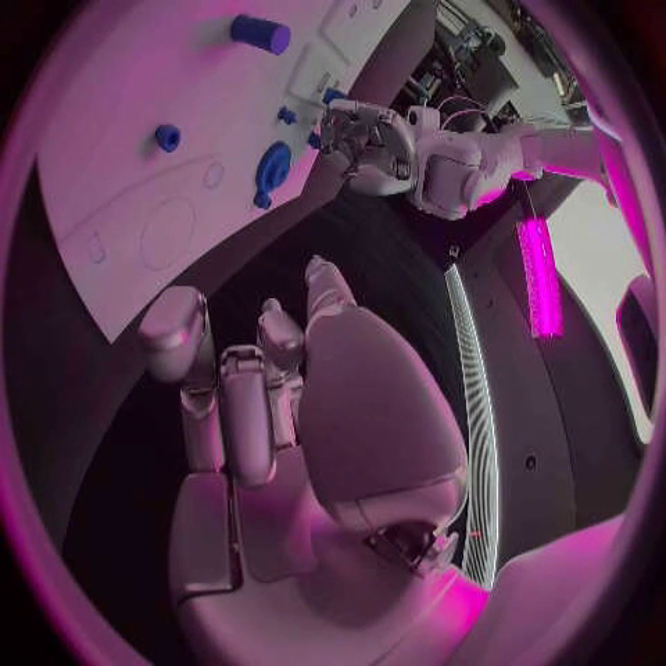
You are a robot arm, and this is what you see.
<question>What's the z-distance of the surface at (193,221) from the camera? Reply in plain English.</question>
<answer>15.2cm, roughly.</answer>
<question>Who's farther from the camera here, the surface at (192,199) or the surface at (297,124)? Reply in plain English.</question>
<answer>The surface at (297,124) is deeper.</answer>
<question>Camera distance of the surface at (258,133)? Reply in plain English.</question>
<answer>15.2cm, roughly.</answer>
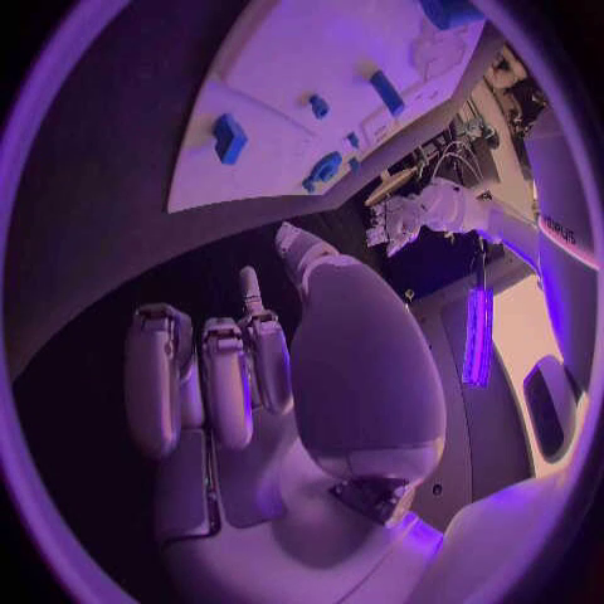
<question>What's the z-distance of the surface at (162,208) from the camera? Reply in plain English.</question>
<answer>12.6cm, roughly.</answer>
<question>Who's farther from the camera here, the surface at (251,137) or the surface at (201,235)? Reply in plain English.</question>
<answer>The surface at (201,235) is deeper.</answer>
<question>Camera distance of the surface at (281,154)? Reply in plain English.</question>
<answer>17.3cm, roughly.</answer>
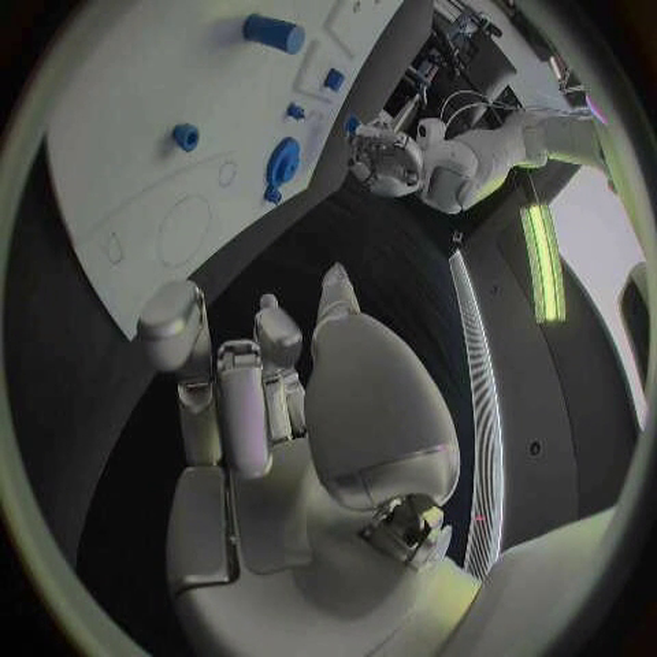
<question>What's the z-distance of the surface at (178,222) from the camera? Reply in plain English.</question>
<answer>12.4cm, roughly.</answer>
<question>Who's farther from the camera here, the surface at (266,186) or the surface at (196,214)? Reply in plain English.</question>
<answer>The surface at (266,186) is deeper.</answer>
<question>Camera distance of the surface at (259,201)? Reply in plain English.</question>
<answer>23.9cm, roughly.</answer>
